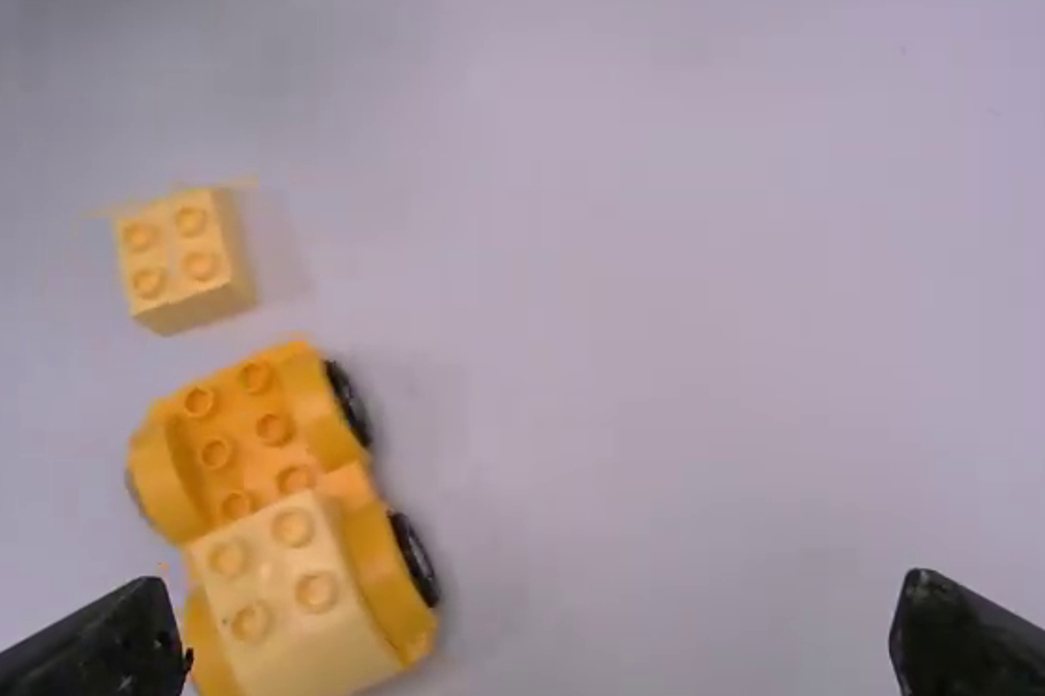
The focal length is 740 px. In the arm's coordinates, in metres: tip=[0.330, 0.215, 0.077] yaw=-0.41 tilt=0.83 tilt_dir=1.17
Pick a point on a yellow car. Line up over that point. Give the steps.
Yellow car: at (314, 595)
Spot straight below the gripper: (541, 626)
Offset right in the image ≈ -0.052 m
Offset up in the image ≈ 0.007 m
Image right, in the arm's axes = (cos(yaw), sin(yaw)) = (cos(-0.41), sin(-0.41)) = (0.917, -0.399)
Image up, in the arm's axes = (-sin(yaw), cos(yaw)) = (0.399, 0.917)
Move = offset right * image right + offset up * image up = -0.052 * (0.917, -0.399) + 0.007 * (0.399, 0.917) = (-0.045, 0.027) m
Goal = tip + move = (0.330, 0.215) + (-0.045, 0.027) = (0.285, 0.242) m
Length of the move = sqrt((-0.045)^2 + 0.027^2) = 0.052 m
Lined up already (within 0.02 m)? 0.052 >= 0.02, so no
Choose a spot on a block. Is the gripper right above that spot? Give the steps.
Block: at (184, 272)
Spot straight below the gripper: (541, 626)
Offset right in the image ≈ -0.105 m
Offset up in the image ≈ 0.099 m
Image right, in the arm's axes = (cos(yaw), sin(yaw)) = (cos(-0.41), sin(-0.41)) = (0.917, -0.399)
Image up, in the arm's axes = (-sin(yaw), cos(yaw)) = (0.399, 0.917)
Move = offset right * image right + offset up * image up = -0.105 * (0.917, -0.399) + 0.099 * (0.399, 0.917) = (-0.057, 0.133) m
Goal = tip + move = (0.330, 0.215) + (-0.057, 0.133) = (0.273, 0.348) m
Length of the move = sqrt((-0.057)^2 + 0.133^2) = 0.145 m
Lined up (within 0.02 m)? 0.145 >= 0.02, so no
